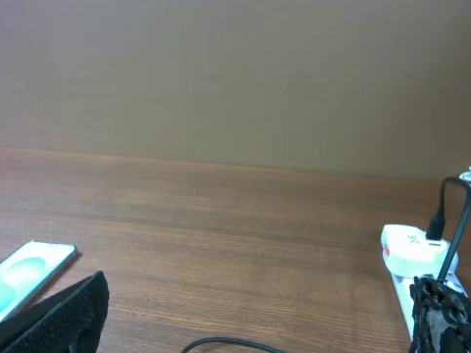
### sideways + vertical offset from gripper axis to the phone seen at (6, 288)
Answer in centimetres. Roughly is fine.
left by 26; down by 17

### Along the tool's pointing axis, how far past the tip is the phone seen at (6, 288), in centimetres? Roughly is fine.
17

